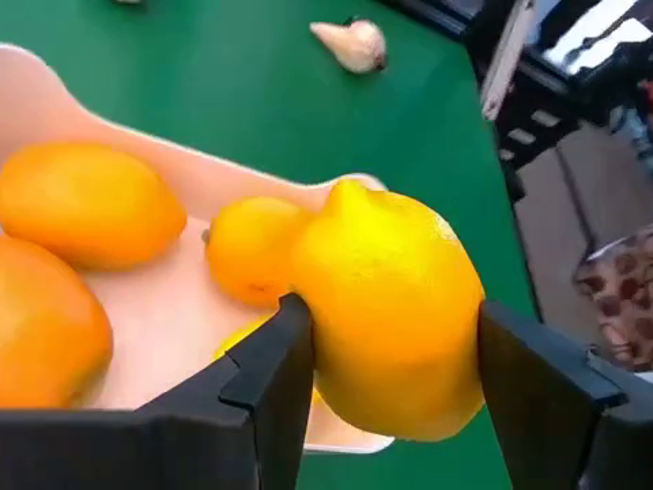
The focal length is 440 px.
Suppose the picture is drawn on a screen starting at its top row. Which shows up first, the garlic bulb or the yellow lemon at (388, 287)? the garlic bulb
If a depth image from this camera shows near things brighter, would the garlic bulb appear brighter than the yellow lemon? no
